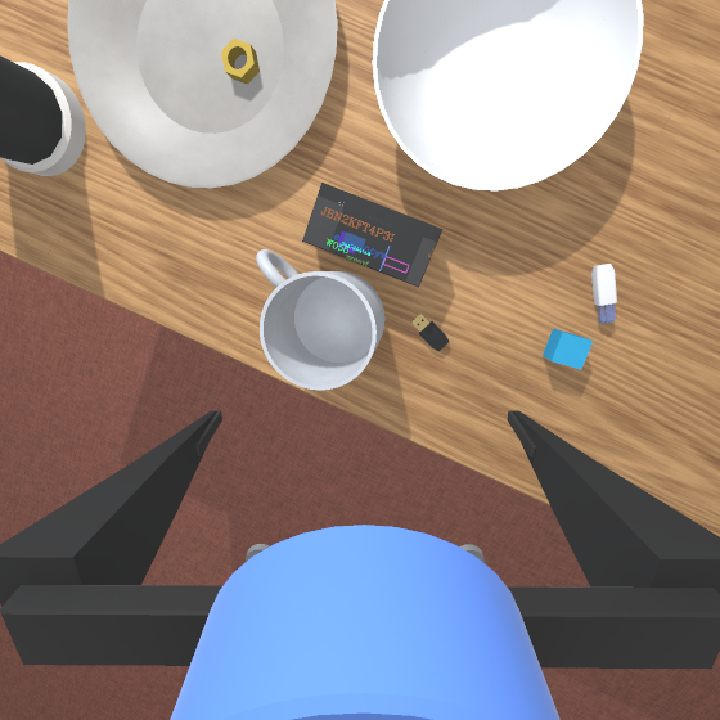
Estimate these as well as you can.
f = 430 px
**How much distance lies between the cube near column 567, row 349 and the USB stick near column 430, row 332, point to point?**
approximately 11.5 cm

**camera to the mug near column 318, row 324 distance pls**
approximately 39.9 cm

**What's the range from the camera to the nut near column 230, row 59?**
approximately 35.4 cm

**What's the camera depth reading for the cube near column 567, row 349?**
approximately 35.4 cm

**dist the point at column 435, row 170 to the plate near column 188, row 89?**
approximately 23.1 cm

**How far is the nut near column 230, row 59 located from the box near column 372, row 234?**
approximately 19.2 cm

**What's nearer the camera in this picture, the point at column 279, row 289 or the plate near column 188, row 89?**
the point at column 279, row 289

